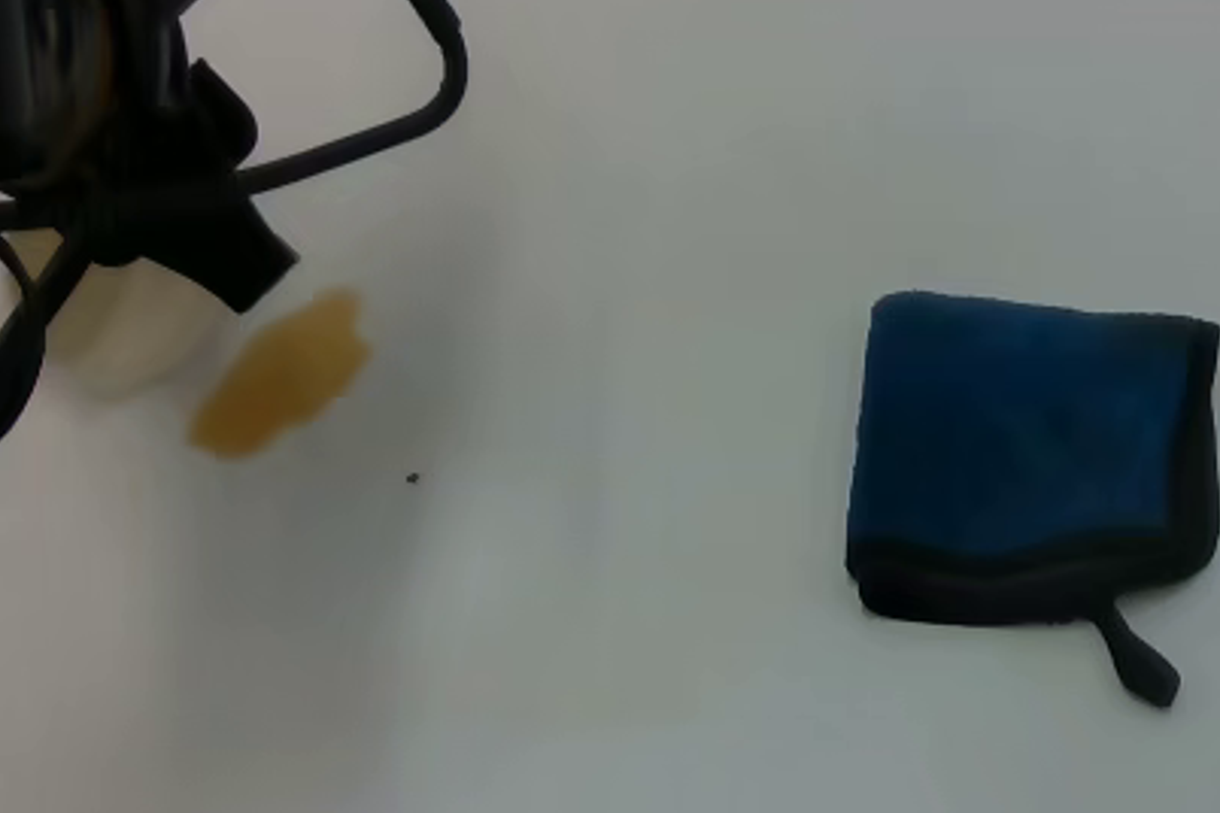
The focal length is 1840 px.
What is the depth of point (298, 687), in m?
0.56
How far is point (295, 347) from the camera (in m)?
0.64
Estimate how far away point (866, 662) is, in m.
0.56
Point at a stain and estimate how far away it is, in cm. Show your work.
Position in the image: (298, 365)
Edges: (212, 450), (360, 302)
Apparent size = √((360 - 212)² + (450 - 302)²) = 209 px
Actual size ≈ 7.4 cm
Depth = focal length · actual size / apparent size = 1840 · 7.4 / 209 = 65.1 cm
